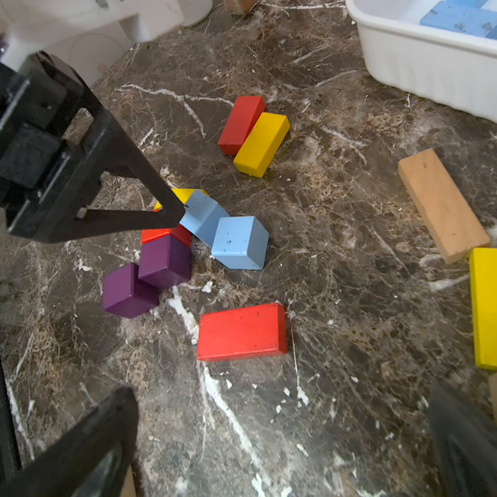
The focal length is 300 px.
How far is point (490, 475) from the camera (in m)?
0.069
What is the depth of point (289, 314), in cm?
21.0
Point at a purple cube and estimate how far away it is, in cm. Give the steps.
Pixel: (131, 298)
Opposite edges: (115, 270), (138, 315)
Span in the image = sqrt((138 - 115)^2 + (315 - 270)^2) = 51 px
Physical span: about 3.9 cm
Distance = focal length * physical span / span in the image = 300 * 3.9 / 51 = 22.9 cm
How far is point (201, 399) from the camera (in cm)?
20.5
